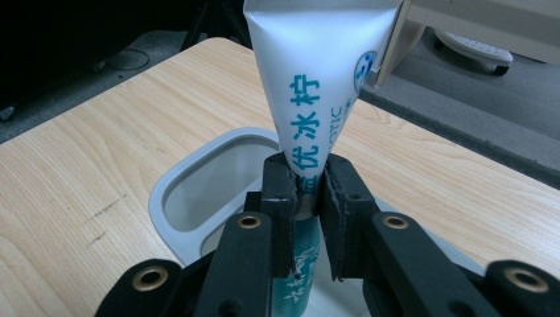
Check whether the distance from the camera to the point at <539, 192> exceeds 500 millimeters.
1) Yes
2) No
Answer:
2
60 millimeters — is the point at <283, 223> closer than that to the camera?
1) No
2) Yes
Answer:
1
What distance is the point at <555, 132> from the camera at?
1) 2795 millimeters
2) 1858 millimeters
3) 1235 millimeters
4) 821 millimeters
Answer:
3
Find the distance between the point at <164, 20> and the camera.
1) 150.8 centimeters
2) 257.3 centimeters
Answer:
1
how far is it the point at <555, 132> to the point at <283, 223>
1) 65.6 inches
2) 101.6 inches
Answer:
1
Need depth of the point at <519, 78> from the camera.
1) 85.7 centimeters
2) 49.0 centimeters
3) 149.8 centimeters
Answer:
3
